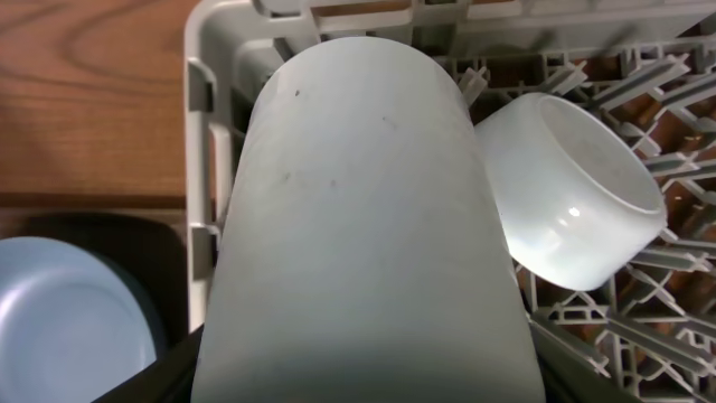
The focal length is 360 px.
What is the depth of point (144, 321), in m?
0.250
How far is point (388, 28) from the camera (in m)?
0.236
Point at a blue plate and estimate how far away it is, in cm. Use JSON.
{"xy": [81, 335], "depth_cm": 30.3}
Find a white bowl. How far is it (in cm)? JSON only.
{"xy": [575, 189], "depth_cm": 16.3}
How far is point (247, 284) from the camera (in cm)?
6.4
